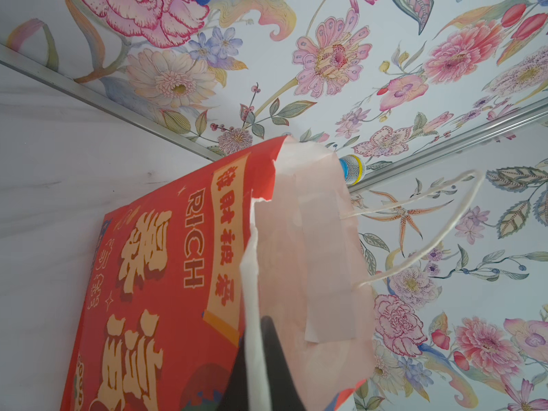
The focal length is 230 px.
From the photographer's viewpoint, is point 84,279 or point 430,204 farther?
point 430,204

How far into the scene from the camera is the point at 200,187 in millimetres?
146

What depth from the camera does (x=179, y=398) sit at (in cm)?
10.5

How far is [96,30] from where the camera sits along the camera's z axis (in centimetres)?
28.5

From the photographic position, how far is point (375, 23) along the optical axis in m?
0.370

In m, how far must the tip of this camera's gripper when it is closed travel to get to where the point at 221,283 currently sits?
0.025

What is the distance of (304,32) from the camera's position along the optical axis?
358 mm

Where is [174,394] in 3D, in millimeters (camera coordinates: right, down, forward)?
(-47, 83, 107)

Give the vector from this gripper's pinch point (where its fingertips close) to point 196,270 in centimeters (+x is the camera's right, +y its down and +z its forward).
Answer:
(-3.4, -1.7, 2.4)

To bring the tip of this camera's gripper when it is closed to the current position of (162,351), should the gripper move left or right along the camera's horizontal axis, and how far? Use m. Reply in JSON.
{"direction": "left", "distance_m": 0.052}

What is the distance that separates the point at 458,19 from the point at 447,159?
16.75 inches

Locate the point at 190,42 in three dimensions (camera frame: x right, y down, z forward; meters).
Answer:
(-0.125, -0.226, 0.331)

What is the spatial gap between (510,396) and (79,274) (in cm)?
89.6

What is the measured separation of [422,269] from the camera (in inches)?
28.02

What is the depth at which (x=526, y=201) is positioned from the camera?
62.2 cm

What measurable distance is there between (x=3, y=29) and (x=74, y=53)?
68 millimetres

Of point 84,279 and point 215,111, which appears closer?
point 84,279

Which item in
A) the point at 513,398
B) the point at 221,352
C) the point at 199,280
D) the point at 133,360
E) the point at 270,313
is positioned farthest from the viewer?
the point at 513,398

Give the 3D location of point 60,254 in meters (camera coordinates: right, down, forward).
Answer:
(-0.235, 0.050, 0.241)

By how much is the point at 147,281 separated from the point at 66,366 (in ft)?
0.561

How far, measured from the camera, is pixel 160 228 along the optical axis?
160 millimetres

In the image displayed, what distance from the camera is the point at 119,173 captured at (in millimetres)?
322

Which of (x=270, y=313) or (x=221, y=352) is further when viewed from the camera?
(x=270, y=313)

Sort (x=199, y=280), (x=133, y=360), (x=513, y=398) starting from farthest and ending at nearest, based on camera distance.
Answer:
(x=513, y=398)
(x=133, y=360)
(x=199, y=280)

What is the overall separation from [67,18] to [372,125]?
1.989 ft

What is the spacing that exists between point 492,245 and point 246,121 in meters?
0.696

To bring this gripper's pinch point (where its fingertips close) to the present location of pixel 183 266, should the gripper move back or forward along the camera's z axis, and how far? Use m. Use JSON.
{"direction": "forward", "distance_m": 0.032}
